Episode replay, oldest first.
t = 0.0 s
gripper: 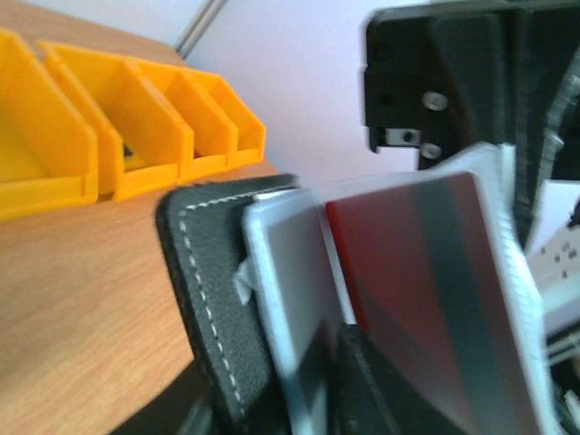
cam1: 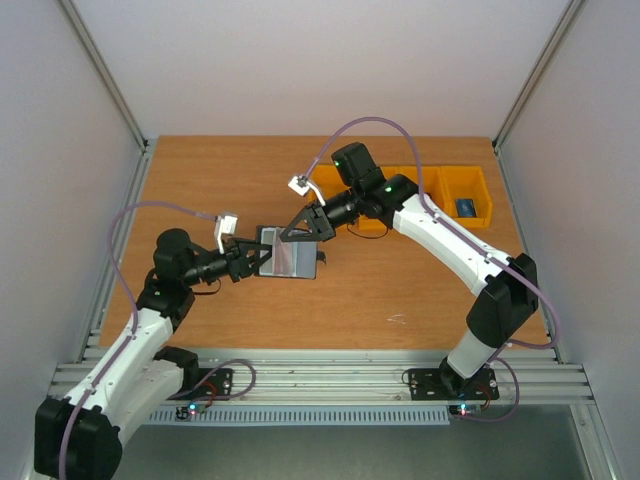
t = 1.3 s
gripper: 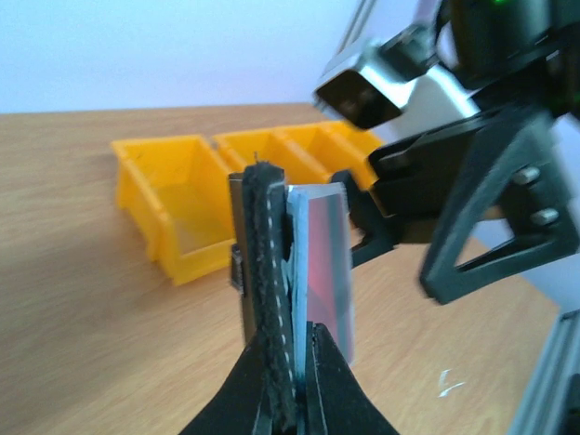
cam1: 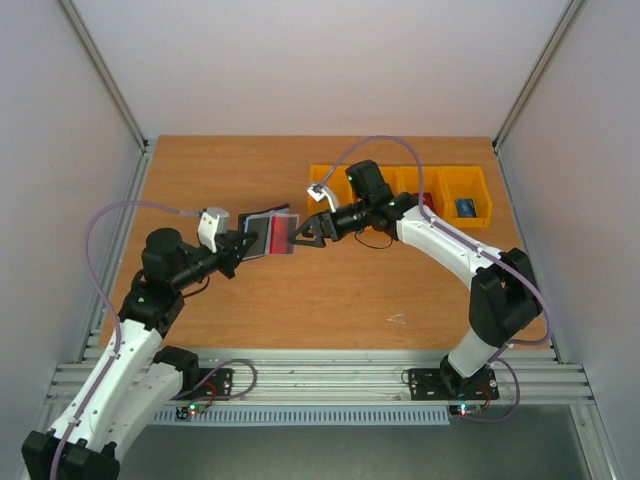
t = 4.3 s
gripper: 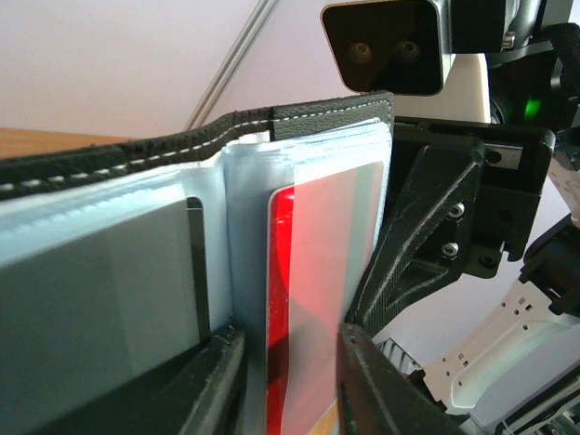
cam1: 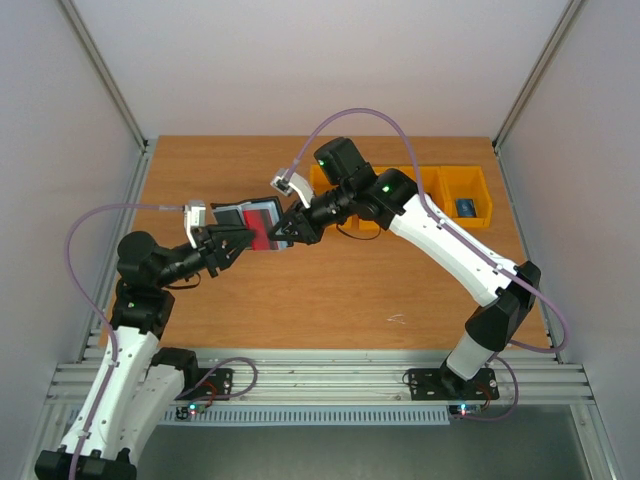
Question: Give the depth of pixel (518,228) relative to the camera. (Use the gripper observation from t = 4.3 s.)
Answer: 16.1 cm

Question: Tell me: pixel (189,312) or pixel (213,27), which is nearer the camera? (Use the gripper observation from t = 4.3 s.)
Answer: pixel (189,312)

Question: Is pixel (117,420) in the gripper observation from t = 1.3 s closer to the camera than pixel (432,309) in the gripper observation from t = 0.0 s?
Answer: no

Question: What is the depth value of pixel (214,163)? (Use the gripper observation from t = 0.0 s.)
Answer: 54.7 cm

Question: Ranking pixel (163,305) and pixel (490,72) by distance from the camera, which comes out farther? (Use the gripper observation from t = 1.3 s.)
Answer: pixel (163,305)

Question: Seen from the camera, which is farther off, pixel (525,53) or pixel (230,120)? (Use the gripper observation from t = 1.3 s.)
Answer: pixel (230,120)

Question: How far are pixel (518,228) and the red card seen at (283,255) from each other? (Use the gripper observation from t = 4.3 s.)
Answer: 12.9 cm

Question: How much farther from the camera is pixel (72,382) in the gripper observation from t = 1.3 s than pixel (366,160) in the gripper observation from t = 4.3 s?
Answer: 19.5 cm

